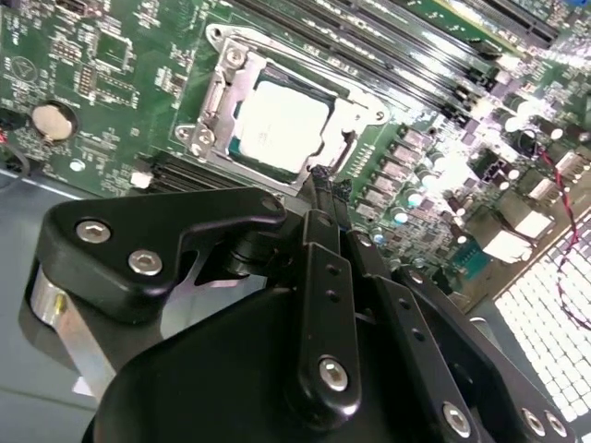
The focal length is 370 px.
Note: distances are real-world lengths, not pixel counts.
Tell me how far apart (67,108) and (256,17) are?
4.47 inches

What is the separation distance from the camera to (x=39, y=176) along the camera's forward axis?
0.716ft

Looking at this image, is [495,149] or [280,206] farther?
[495,149]

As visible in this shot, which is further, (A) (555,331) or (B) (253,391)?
(A) (555,331)

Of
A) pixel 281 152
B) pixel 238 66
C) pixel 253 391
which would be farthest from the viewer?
pixel 281 152

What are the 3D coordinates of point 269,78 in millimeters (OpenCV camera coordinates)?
(-12, -71, 184)

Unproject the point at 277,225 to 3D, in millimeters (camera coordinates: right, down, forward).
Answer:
(-5, 2, 109)

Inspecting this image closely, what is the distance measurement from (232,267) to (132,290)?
4.3cm

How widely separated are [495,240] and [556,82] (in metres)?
0.09

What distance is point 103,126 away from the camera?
204 millimetres

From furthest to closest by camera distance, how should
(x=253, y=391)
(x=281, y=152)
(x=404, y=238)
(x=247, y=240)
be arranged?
1. (x=404, y=238)
2. (x=281, y=152)
3. (x=247, y=240)
4. (x=253, y=391)

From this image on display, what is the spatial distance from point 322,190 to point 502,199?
140mm

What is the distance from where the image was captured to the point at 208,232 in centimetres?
9.2

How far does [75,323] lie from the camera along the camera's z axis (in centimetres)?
6.9

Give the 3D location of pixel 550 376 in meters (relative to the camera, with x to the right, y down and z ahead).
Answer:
(0.127, 0.078, 0.180)

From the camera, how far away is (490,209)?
0.23 m

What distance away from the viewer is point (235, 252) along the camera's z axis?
10.7 cm

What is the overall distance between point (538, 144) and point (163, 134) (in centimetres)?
20.4

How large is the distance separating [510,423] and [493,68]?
16.3cm

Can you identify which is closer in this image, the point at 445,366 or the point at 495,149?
the point at 445,366

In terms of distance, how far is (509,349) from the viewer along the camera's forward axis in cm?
20.5

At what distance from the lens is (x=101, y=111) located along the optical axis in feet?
0.65

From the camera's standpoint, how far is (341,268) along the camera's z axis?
0.09m
